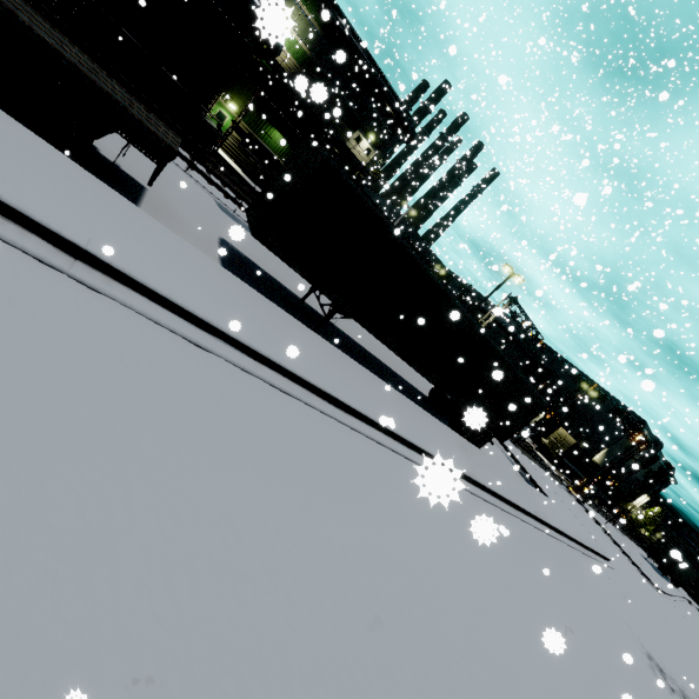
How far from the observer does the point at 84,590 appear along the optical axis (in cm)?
252

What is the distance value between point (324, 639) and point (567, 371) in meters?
89.7

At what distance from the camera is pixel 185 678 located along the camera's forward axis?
2.61 meters

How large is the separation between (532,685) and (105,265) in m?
8.94

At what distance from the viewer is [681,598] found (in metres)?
51.2

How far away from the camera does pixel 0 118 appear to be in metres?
5.68

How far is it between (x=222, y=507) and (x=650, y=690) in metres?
13.9

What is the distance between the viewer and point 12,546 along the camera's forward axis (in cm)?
239

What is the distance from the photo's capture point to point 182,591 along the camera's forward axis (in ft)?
9.84

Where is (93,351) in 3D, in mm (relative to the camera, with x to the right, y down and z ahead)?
(-2792, 17, 4063)

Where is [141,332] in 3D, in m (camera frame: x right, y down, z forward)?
(-2.76, -0.23, 4.96)

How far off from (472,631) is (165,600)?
198 inches

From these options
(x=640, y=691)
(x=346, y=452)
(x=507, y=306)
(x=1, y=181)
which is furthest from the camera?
(x=507, y=306)

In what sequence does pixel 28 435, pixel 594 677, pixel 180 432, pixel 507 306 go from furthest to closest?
1. pixel 507 306
2. pixel 594 677
3. pixel 180 432
4. pixel 28 435

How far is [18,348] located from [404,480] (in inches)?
273

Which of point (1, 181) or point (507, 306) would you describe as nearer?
point (1, 181)

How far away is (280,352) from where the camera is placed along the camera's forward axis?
7381 millimetres

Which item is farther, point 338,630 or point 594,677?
point 594,677

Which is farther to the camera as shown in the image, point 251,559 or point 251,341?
point 251,341

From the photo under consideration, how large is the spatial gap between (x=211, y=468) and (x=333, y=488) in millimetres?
2202

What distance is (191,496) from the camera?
370 centimetres

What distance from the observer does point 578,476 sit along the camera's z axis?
53359 mm

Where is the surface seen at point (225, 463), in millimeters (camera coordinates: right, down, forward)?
(-1441, 1313, 4376)
